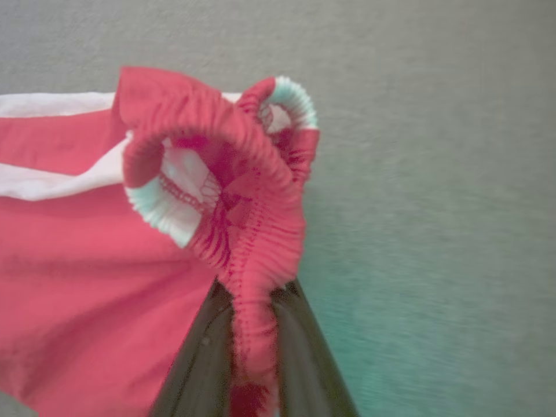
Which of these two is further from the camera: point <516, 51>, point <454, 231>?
point <516, 51>
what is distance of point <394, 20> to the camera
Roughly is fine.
~7 in
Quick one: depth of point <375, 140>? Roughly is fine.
~6 in
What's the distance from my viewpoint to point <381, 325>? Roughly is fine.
~5 in
